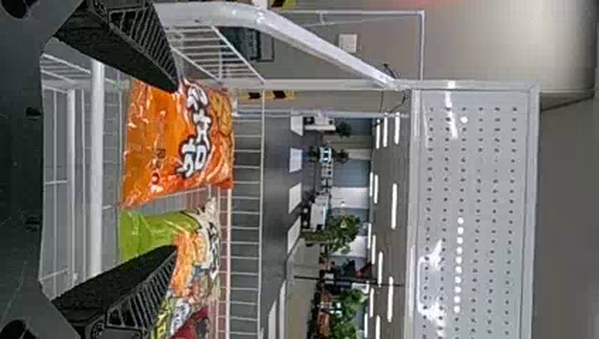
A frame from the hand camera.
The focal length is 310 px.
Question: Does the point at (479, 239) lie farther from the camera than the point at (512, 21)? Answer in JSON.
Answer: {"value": false}

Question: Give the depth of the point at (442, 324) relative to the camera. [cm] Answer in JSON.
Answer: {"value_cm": 48}

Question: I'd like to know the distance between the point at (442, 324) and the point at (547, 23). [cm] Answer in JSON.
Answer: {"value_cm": 225}

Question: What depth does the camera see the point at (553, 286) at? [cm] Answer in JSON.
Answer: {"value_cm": 214}

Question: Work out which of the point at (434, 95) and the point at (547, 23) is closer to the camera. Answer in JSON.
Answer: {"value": "point at (434, 95)"}

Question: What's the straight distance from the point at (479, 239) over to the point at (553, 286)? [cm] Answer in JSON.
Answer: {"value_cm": 236}

